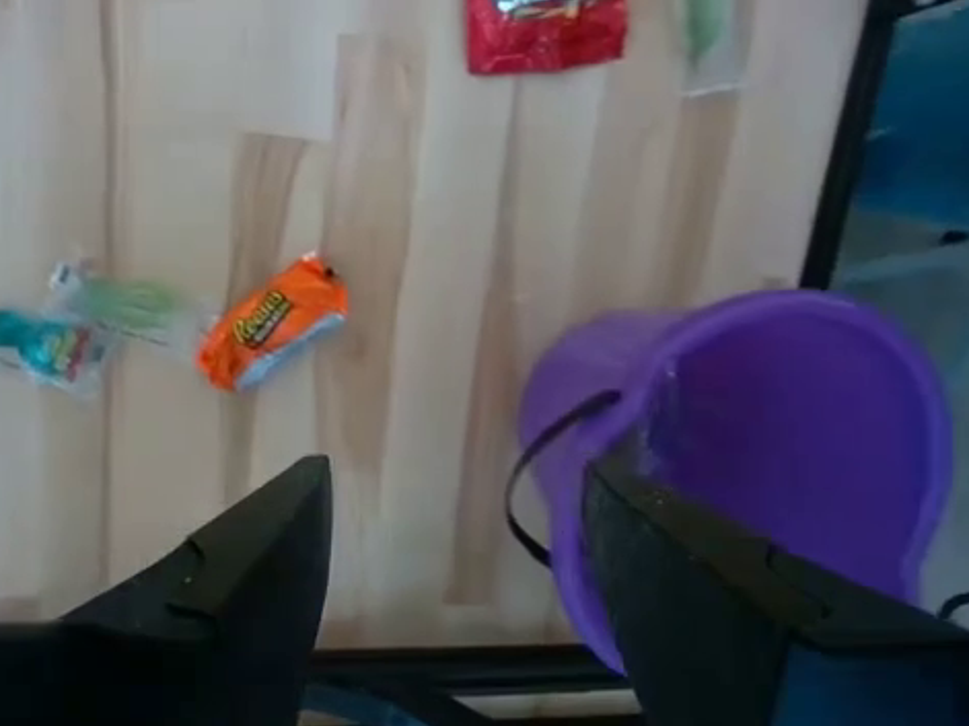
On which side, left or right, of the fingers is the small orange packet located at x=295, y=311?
left

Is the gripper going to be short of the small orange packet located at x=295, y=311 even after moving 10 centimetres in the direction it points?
yes

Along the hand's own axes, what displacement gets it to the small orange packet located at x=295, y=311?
left by 6.0 centimetres, down by 2.7 centimetres, forward by 21.3 centimetres

